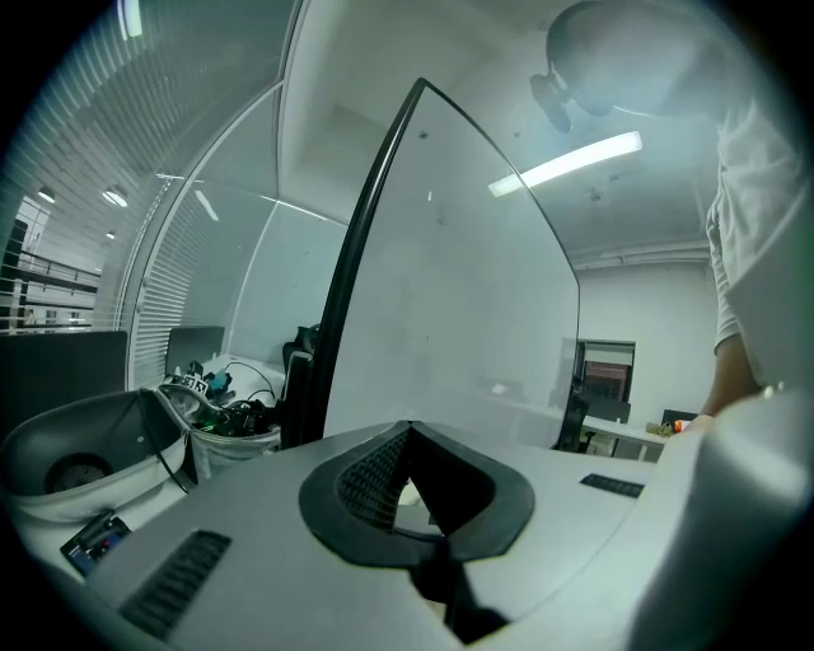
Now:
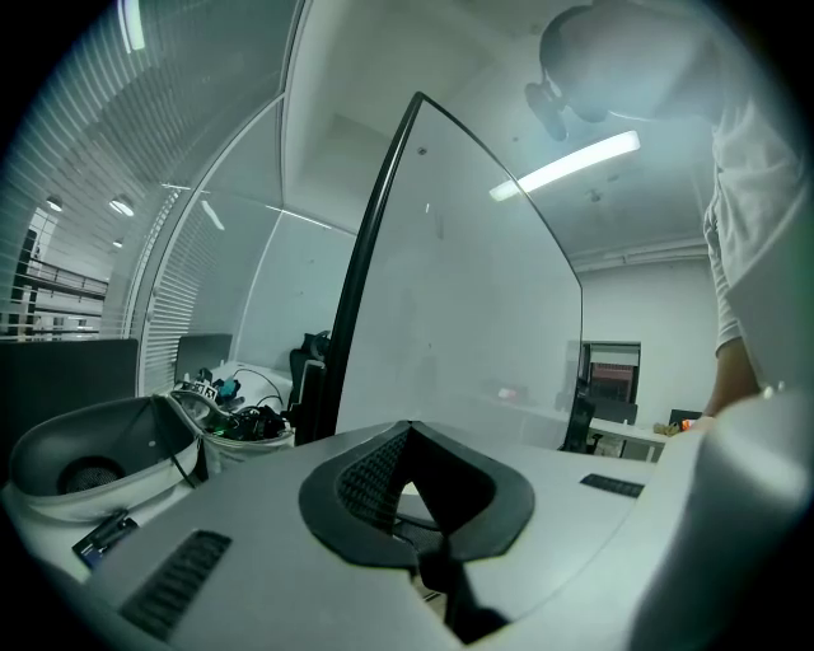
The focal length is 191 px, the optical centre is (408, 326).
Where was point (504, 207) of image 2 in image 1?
[504, 201]
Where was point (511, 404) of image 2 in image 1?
[505, 401]
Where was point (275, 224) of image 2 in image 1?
[269, 215]
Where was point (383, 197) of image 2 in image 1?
[380, 181]
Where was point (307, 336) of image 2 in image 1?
[300, 329]
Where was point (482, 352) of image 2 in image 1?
[479, 348]
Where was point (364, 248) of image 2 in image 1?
[357, 234]
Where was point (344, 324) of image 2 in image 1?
[333, 316]
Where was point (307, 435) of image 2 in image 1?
[292, 430]
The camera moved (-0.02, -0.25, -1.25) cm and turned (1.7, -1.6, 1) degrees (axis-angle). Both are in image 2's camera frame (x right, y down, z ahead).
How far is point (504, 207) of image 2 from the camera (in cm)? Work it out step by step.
Same point in image 1: (504, 201)
Lens distortion: too large to triangulate
Estimated depth ≈ 38.3 cm
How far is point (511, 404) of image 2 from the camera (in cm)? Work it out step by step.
Same point in image 1: (505, 401)
Lens distortion: too large to triangulate
Estimated depth ≈ 38.2 cm
